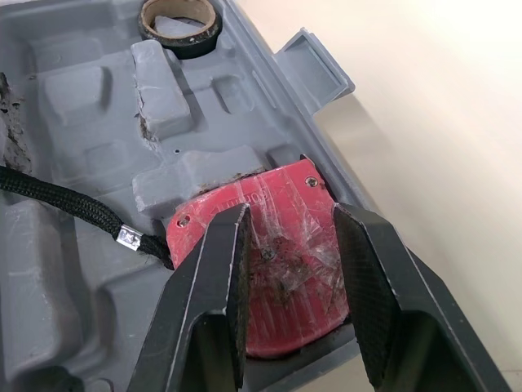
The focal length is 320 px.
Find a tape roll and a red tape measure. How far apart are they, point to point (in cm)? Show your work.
Tape roll: pixel (188, 37), depth ≈ 15.5 cm
Red tape measure: pixel (282, 245), depth ≈ 9.9 cm
Gap in the image plane ≈ 10.2 cm
Depth gap = 15.5 − 9.9 = 5.6 cm
Straight-line distance = √(gap in the image plane² + depth gap²) = √(10.2² + 5.6²) = 11.6 cm
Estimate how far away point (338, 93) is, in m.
0.123
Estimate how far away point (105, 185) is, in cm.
12.3
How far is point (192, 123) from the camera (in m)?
0.135
